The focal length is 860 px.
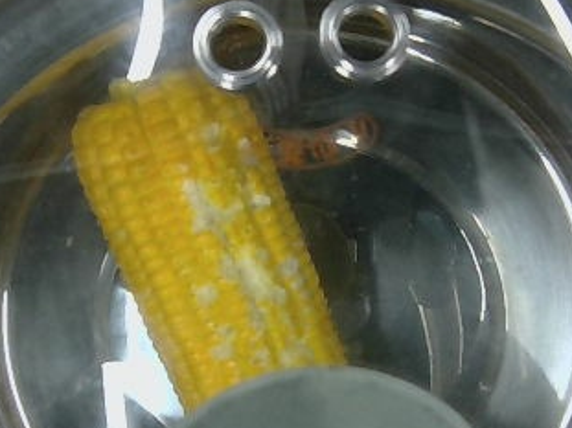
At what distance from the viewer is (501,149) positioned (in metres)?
0.255

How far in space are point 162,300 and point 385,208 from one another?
86 millimetres

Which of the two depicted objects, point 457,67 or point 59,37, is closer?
point 59,37

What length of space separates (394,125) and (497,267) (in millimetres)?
58

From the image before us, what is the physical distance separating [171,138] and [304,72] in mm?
40

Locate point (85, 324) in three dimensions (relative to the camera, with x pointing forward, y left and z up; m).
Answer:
(0.276, 0.065, -0.036)

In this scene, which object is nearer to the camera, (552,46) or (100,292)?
(552,46)

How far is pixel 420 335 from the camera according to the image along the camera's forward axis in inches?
11.08

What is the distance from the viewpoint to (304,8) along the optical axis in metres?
0.200

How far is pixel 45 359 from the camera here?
0.269m

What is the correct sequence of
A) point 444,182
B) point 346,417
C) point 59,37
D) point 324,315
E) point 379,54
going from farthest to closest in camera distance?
point 444,182 → point 324,315 → point 379,54 → point 59,37 → point 346,417

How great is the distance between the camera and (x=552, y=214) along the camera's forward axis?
0.261m

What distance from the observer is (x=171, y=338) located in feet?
0.743

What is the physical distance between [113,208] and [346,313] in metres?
0.094

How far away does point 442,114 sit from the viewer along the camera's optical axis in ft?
0.829

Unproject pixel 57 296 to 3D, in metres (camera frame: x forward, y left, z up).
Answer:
(0.269, 0.073, -0.026)

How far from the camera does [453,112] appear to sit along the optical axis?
25.1cm

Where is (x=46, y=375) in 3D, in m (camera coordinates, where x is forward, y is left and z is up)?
(0.269, 0.076, -0.052)

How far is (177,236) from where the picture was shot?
219 millimetres

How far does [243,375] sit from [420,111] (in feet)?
0.305

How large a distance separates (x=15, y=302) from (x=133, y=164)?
7.2cm

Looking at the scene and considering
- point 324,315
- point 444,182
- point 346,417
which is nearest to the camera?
point 346,417

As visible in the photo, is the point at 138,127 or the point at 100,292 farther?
the point at 100,292
